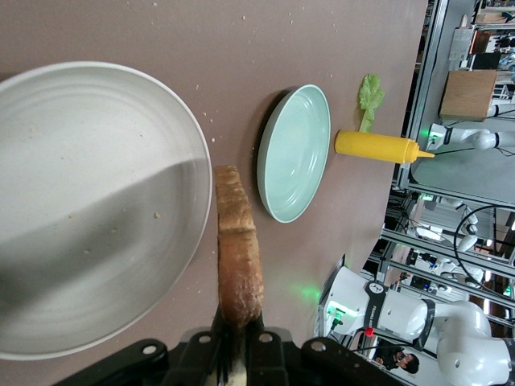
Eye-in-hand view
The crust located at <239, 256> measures 17 mm across.
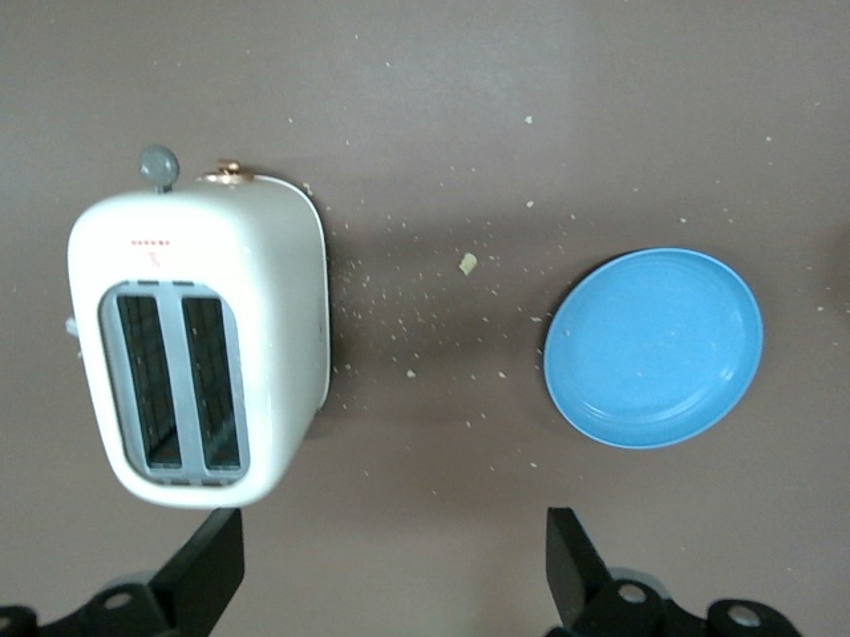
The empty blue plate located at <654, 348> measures 198 mm across.
